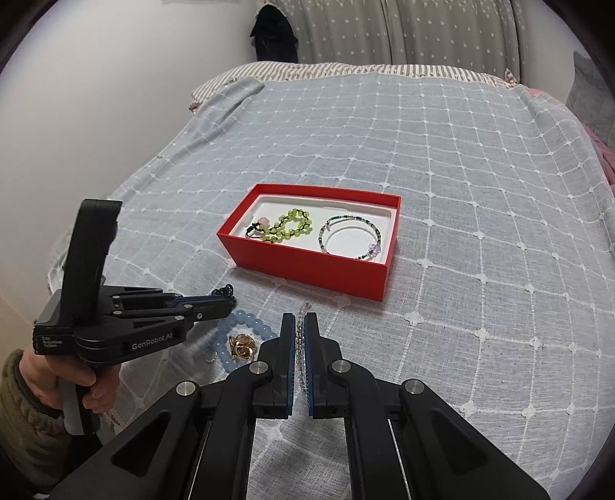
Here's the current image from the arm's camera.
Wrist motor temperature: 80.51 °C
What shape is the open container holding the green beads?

It is rectangular.

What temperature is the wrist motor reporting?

The wrist motor is reporting 80.51 °C.

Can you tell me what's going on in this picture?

A hand-held gripper and a second set of black jaws are reaching toward jewellery on a bed, next to an open red box with more bracelets inside.

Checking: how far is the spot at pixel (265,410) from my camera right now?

The depth is 5.5 centimetres.

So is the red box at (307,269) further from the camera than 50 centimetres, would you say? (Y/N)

N.

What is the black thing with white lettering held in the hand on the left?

It is a hand-held robotic gripper.

